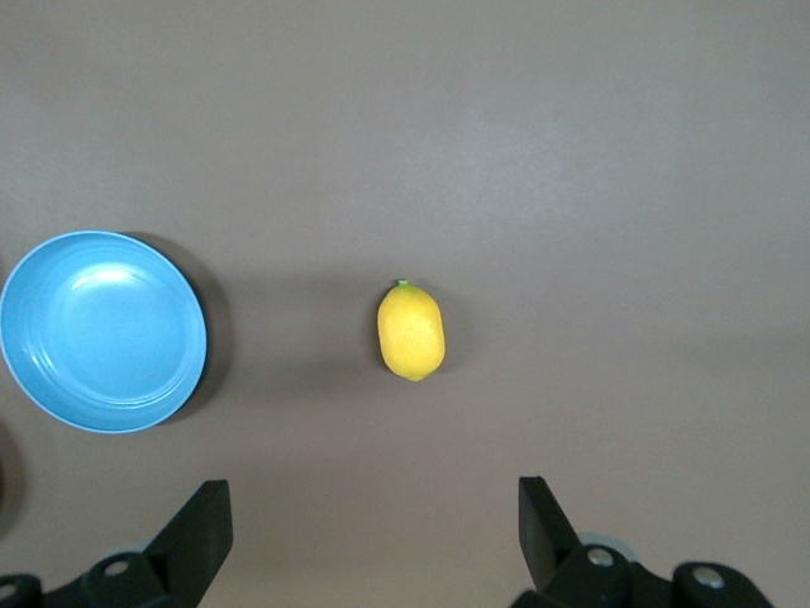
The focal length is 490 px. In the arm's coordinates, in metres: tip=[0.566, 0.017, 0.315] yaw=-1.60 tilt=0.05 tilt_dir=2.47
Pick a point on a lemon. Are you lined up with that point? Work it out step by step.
Lemon: at (409, 316)
Where the gripper would land: (401, 326)
Offset right in the image ≈ 0.007 m
Offset up in the image ≈ 0.009 m
Image right, in the arm's axes = (cos(yaw), sin(yaw)) = (cos(-1.60), sin(-1.60)) = (-0.029, -1.000)
Image up, in the arm's axes = (-sin(yaw), cos(yaw)) = (1.000, -0.029)
Move = offset right · image right + offset up · image up = 0.007 · (-0.029, -1.000) + 0.009 · (1.000, -0.029) = (0.009, -0.007) m
Goal = tip + move = (0.566, 0.017) + (0.009, -0.007) = (0.575, 0.010) m
Length of the move = √(0.009² + (-0.007)²) = 0.011 m
Lined up (within 0.02 m)? 0.011 < 0.02, so yes
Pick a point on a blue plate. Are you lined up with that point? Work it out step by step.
Blue plate: at (103, 323)
Where the gripper would land: (401, 326)
Offset right in the image ≈ -0.298 m
Offset up in the image ≈ -0.005 m
Image right, in the arm's axes = (cos(yaw), sin(yaw)) = (cos(-1.60), sin(-1.60)) = (-0.029, -1.000)
Image up, in the arm's axes = (-sin(yaw), cos(yaw)) = (1.000, -0.029)
Move = offset right · image right + offset up · image up = -0.298 · (-0.029, -1.000) + (-0.005) · (1.000, -0.029) = (0.004, 0.298) m
Goal = tip + move = (0.566, 0.017) + (0.004, 0.298) = (0.570, 0.315) m
Length of the move = √(0.004² + 0.298²) = 0.298 m
Lined up (within 0.02 m)? 0.298 ≥ 0.02, so no
